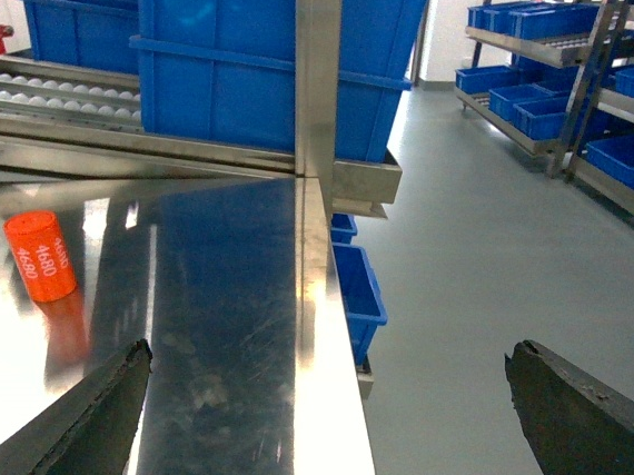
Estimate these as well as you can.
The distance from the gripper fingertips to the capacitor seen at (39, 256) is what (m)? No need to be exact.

About 0.42 m

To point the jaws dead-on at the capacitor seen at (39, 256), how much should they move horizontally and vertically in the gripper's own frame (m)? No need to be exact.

Left by 0.26 m; down by 0.15 m

